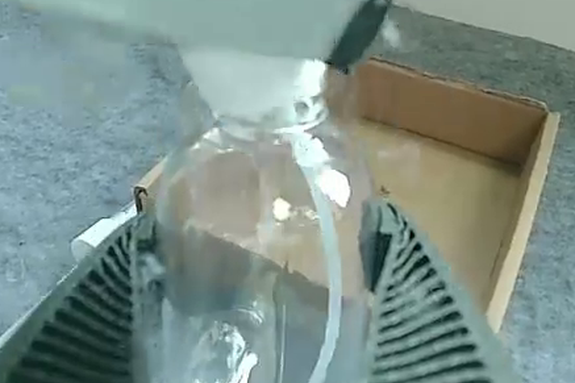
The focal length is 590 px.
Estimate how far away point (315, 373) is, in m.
0.107
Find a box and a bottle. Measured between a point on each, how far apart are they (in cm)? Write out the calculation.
Box: pixel (458, 152), depth ~ 34.2 cm
Bottle: pixel (262, 195), depth ~ 10.5 cm
Difference across the image ~ 10.4 cm
Depth difference = 34.2 - 10.5 = 23.7 cm
Straight-line distance = sqrt(difference across the image**2 + depth difference**2) = sqrt(10.4**2 + 23.7**2) = 25.9 cm
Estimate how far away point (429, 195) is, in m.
0.314
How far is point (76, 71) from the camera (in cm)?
40.2
